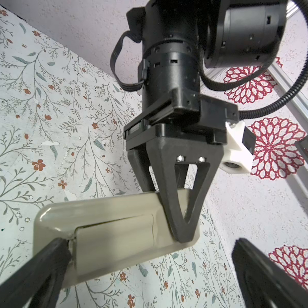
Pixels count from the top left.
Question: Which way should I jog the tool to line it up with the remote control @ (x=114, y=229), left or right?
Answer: left

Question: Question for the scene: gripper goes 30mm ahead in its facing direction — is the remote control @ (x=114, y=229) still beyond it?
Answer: nope

